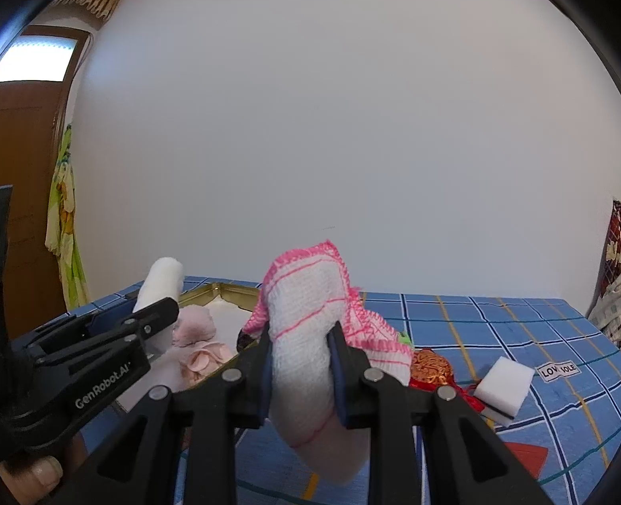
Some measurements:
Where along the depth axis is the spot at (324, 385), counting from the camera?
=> Its depth is about 80 mm.
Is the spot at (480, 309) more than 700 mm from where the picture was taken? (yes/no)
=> No
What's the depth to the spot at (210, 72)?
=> It's 446 mm away.
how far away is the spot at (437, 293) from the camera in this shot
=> I'd estimate 422 mm.
